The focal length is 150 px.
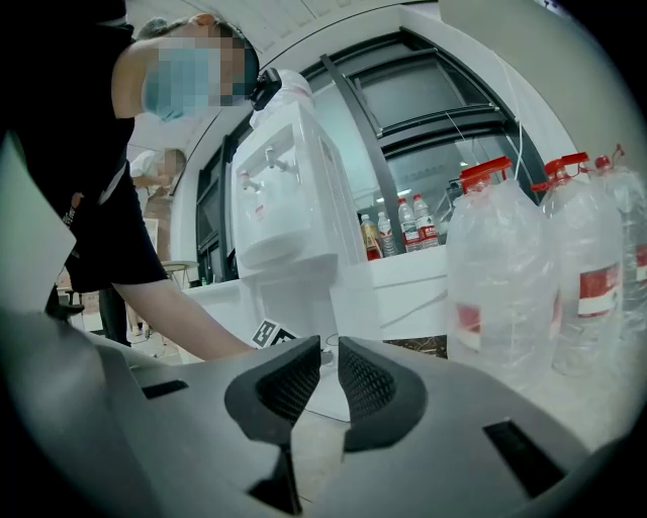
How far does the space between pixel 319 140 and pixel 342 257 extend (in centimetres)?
36.9

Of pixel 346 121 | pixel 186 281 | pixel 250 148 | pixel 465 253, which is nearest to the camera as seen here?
pixel 465 253

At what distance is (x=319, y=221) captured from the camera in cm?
28.9

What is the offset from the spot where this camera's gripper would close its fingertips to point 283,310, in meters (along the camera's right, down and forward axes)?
(-0.130, 0.117, 0.369)

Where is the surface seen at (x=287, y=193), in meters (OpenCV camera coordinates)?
(-0.093, -0.158, 0.353)

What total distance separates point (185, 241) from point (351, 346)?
2902 millimetres

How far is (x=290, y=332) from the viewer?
0.953 feet

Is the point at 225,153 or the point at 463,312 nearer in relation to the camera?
the point at 463,312

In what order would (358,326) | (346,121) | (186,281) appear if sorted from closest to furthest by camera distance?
(358,326) → (346,121) → (186,281)

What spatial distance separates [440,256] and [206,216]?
278.2 cm

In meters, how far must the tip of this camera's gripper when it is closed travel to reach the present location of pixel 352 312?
0.23

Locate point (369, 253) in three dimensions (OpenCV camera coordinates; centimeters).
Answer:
(17.3, -1.8, 58.6)

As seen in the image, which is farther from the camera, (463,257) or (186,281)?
(186,281)

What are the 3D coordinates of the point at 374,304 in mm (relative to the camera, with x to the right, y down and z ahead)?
(170, 159, 503)

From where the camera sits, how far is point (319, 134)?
1.351 ft

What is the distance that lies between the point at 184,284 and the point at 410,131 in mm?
2365

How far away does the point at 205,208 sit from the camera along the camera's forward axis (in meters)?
2.02

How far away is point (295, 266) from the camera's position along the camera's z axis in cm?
33.0

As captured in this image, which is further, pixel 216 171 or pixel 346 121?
pixel 216 171

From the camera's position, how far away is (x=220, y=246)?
1.60 m

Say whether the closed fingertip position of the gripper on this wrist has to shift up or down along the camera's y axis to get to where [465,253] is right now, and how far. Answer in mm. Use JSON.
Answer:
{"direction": "up", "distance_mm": 62}

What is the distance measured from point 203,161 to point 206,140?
492mm

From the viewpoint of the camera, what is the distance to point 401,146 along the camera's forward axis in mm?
767

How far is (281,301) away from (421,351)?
50.9cm

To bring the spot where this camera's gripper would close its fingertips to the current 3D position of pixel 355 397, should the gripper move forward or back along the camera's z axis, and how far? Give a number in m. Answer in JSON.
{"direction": "back", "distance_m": 0.029}

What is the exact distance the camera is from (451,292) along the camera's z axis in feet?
0.95

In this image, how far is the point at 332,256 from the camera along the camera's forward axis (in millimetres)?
301
